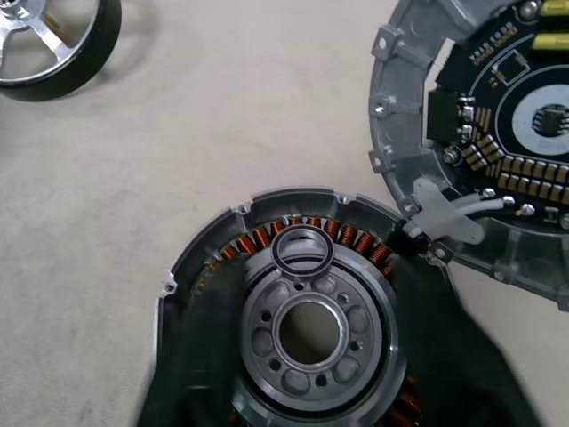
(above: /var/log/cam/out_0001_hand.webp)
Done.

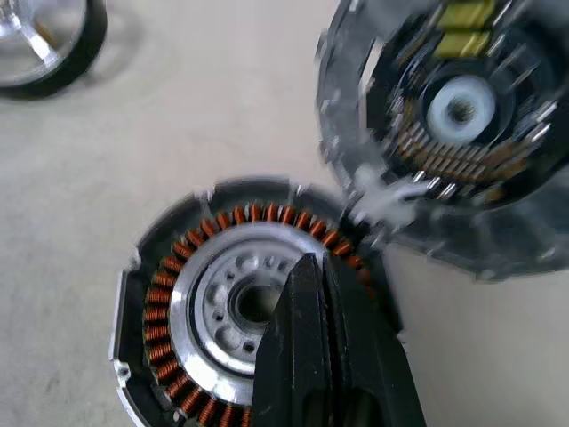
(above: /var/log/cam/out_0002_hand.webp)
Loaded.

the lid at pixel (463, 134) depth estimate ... 86 mm
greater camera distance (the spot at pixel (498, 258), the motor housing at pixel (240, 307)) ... The motor housing at pixel (240, 307)
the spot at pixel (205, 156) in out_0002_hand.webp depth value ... 163 mm
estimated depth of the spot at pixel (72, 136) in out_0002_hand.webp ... 167 mm
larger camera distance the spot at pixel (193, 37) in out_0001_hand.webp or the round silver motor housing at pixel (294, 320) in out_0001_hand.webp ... The spot at pixel (193, 37) in out_0001_hand.webp
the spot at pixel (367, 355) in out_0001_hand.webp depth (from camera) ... 93 mm
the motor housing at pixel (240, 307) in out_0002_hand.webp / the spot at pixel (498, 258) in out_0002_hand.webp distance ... 71 mm
